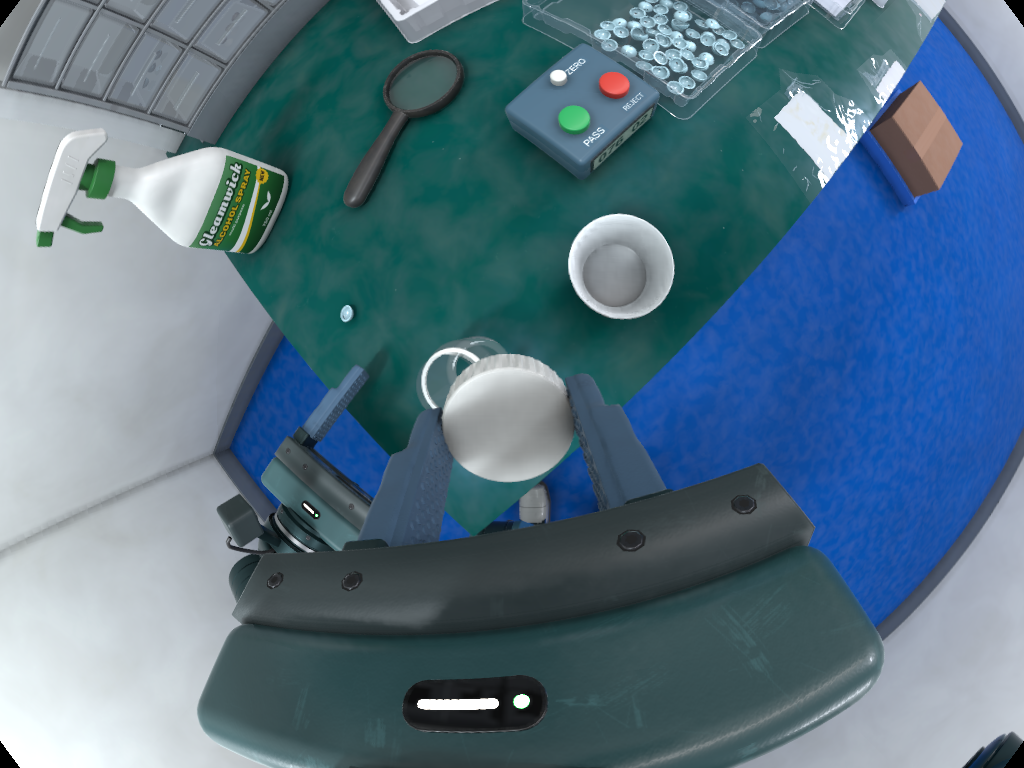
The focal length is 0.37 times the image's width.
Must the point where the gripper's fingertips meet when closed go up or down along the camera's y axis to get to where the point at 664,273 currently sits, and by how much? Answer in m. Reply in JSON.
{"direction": "up", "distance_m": 0.090}

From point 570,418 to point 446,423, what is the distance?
4.6 centimetres

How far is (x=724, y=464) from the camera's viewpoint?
101.9cm

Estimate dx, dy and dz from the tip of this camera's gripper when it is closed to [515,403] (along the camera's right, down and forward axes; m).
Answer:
(0.003, -0.005, -0.016)

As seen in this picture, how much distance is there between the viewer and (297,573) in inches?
2.45

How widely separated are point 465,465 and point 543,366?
0.05 meters

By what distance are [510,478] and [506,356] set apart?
0.05 m

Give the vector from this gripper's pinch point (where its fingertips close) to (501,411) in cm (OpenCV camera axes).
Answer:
(-0.2, -0.2, -1.5)

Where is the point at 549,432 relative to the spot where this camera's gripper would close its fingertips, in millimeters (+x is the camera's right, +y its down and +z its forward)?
(16, 7, -11)

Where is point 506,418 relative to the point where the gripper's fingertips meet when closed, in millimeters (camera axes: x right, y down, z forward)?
(0, 1, -14)

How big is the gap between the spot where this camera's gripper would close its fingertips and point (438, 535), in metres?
0.06

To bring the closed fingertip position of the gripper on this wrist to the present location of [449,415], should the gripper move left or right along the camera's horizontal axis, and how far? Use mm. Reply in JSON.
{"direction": "left", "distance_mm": 21}

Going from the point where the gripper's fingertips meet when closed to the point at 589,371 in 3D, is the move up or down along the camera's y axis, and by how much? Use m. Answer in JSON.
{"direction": "up", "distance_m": 0.022}

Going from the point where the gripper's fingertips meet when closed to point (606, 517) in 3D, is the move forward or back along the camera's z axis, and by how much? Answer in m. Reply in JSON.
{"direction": "back", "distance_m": 0.091}

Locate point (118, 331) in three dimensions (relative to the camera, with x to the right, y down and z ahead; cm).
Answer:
(-93.9, -12.5, 53.7)

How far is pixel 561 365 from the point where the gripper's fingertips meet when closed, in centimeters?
16.9

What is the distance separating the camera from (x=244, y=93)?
0.32 meters

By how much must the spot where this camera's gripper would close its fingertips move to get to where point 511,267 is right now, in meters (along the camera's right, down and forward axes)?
(0.001, -0.110, 0.155)

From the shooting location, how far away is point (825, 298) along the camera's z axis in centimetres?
86.6

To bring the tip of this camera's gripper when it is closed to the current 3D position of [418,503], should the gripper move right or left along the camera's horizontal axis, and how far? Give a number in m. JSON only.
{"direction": "left", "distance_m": 0.025}
